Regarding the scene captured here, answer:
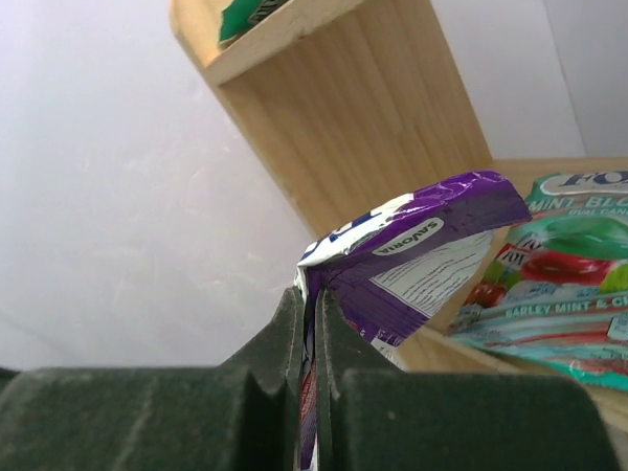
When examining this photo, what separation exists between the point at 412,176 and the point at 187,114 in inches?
10.84

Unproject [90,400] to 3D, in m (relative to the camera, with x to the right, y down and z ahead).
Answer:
(-0.018, 0.013, 0.032)

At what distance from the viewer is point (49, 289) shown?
1.694 ft

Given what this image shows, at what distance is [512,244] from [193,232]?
391 millimetres

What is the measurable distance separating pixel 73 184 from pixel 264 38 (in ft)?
1.287

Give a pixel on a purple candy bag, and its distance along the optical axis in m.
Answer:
(419, 251), 0.146 m

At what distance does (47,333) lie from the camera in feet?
1.757

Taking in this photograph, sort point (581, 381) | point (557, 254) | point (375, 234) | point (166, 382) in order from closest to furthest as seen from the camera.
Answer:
point (166, 382), point (375, 234), point (581, 381), point (557, 254)

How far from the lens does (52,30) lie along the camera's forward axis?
42.5cm

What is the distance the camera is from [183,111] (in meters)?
0.477

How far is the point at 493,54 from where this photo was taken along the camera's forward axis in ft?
1.754

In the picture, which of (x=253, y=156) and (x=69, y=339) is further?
(x=69, y=339)

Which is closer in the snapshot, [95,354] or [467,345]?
[467,345]

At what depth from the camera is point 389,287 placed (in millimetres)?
155

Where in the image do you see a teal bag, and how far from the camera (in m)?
(566,293), 0.208 m

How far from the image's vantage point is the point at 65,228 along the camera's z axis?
49.5cm

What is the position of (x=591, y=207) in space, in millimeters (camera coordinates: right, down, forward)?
(161, -16, 236)

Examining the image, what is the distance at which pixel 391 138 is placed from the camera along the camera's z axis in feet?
1.127

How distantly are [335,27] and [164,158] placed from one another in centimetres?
27.6
